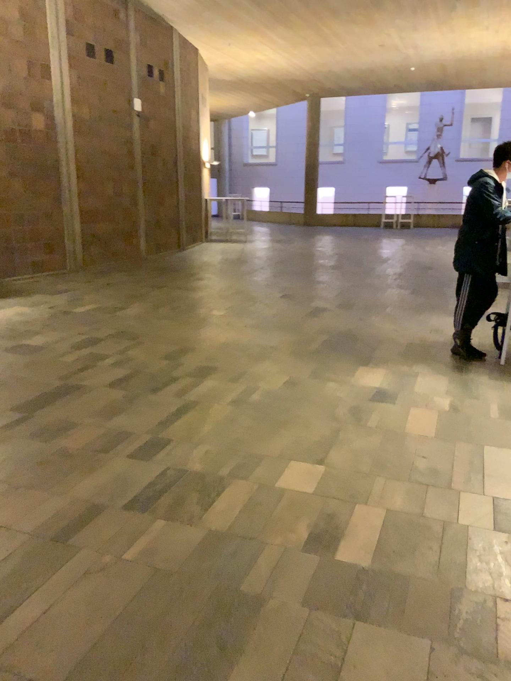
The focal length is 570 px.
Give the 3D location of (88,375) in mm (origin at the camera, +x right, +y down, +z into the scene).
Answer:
(-1280, 323, 4352)

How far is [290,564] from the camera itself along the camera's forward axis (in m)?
2.24

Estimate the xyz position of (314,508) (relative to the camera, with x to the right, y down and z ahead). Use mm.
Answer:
(277, 813, 2629)

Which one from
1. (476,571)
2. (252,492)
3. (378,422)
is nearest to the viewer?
(476,571)

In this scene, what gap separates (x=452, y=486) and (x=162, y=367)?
98.0 inches

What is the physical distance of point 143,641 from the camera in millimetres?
1852

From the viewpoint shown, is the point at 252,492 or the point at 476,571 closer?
the point at 476,571

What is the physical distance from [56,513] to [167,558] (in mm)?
638

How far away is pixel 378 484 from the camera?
2840 millimetres

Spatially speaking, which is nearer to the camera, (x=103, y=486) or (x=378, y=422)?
(x=103, y=486)

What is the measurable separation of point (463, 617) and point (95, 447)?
2.10 metres

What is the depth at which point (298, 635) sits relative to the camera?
6.16 ft

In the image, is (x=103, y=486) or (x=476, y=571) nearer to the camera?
(x=476, y=571)

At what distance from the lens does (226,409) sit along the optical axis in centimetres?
378

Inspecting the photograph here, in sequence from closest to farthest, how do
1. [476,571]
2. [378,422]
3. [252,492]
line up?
[476,571] < [252,492] < [378,422]

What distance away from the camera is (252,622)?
1.94m

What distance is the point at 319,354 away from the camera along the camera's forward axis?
15.9 feet

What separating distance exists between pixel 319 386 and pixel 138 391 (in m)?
1.32

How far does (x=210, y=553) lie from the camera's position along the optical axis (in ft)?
7.56

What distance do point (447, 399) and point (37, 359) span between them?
10.6ft

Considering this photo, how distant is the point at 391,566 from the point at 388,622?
1.00 ft

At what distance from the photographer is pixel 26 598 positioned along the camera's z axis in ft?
6.73

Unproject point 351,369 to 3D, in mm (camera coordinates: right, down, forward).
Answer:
(766, 291, 4480)
